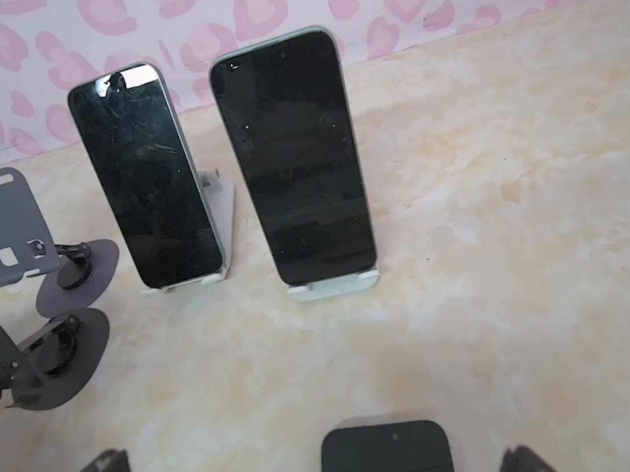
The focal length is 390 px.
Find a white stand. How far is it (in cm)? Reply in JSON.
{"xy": [359, 281], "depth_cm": 27.5}
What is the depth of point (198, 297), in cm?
31.9
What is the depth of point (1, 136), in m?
0.57
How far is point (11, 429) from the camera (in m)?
0.29
